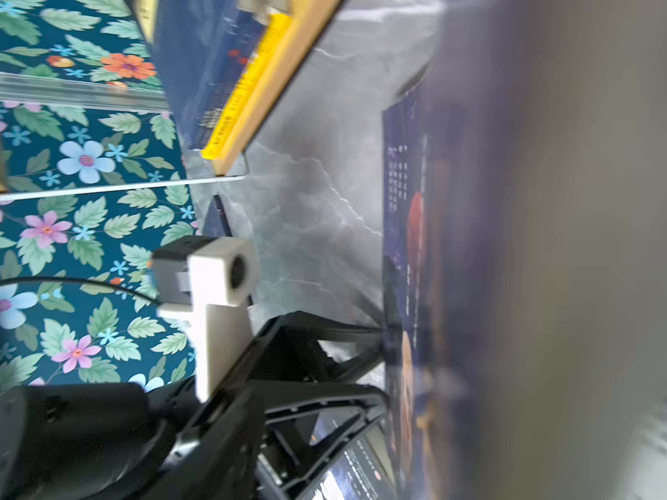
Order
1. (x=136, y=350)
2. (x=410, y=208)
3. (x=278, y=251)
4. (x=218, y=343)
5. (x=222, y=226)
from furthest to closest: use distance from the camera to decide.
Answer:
1. (x=136, y=350)
2. (x=222, y=226)
3. (x=278, y=251)
4. (x=218, y=343)
5. (x=410, y=208)

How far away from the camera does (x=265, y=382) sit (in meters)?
0.161

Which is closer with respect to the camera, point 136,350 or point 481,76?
point 481,76

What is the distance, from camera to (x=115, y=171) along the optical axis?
2.274ft

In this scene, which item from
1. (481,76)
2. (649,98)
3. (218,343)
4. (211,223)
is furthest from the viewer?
(211,223)

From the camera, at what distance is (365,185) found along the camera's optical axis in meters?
0.183

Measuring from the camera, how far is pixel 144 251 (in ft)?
2.357

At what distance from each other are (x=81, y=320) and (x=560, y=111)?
0.851 metres

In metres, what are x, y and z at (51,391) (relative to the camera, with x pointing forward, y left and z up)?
(0.171, 0.151, -0.071)

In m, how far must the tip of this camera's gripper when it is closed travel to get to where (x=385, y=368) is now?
0.108

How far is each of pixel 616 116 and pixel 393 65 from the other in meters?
0.103

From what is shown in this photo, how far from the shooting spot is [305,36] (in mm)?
156

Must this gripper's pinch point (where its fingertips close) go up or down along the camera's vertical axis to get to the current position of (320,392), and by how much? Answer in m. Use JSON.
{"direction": "down", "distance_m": 0.022}

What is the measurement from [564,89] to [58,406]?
0.270 metres

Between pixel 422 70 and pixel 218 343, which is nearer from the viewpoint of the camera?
pixel 422 70

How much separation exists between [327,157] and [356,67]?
0.062m

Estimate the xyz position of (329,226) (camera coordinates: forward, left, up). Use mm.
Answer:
(228, 1, 18)

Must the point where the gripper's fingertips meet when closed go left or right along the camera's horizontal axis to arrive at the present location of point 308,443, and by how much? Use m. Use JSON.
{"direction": "left", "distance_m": 0.023}

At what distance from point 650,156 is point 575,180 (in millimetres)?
19

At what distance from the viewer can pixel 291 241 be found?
0.295 meters

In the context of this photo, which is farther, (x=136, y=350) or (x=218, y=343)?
(x=136, y=350)

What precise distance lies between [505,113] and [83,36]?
0.707 metres

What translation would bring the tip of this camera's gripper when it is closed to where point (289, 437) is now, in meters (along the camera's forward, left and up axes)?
(0.067, 0.032, -0.049)

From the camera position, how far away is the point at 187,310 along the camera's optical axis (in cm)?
16.7

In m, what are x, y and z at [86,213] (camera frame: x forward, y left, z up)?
(0.666, 0.533, 0.076)

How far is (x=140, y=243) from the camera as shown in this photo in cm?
71.6

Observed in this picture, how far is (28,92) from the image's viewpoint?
613 mm
